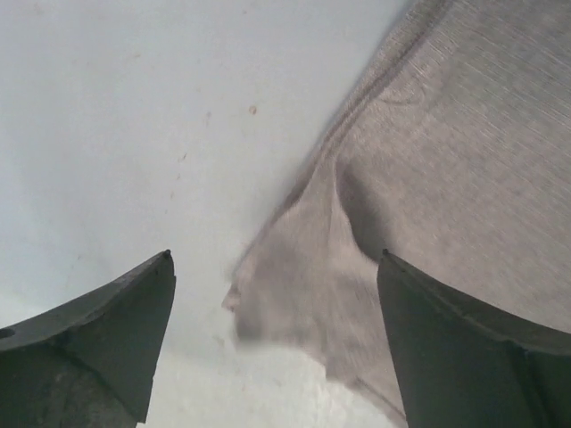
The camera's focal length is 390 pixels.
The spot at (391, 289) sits 13.1 cm from the camera.
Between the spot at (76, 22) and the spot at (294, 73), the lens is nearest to the spot at (294, 73).
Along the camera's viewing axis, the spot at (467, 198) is 18.6 cm out.
